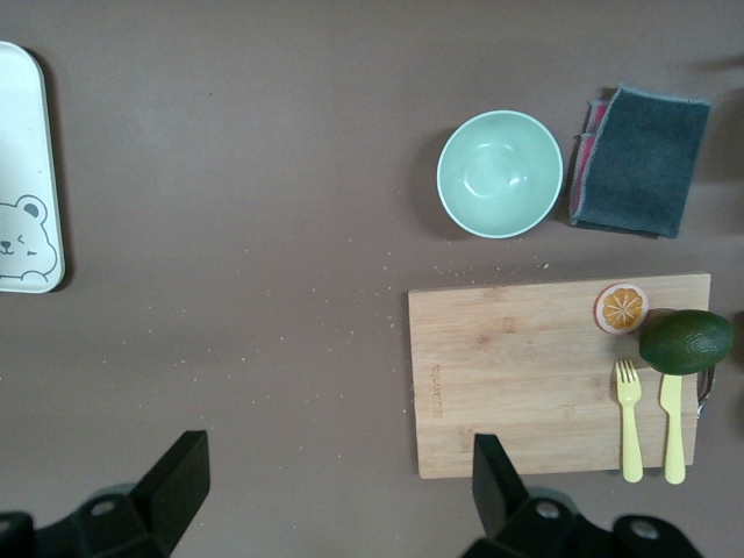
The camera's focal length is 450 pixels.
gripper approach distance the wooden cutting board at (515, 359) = 13.3 inches
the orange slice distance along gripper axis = 12.8 inches
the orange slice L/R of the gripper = Right
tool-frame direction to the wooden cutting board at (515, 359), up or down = Down
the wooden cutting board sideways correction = Right 6.8 inches
